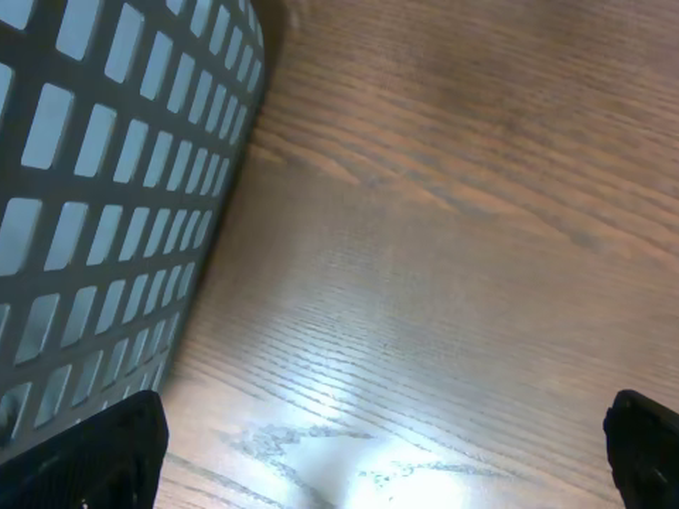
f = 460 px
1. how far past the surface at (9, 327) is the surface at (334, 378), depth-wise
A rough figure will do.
Estimated 19 centimeters.
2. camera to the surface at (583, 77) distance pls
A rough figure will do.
About 32 centimeters.
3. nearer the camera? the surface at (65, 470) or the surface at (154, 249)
It's the surface at (65, 470).
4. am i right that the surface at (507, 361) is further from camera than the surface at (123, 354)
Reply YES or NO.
YES
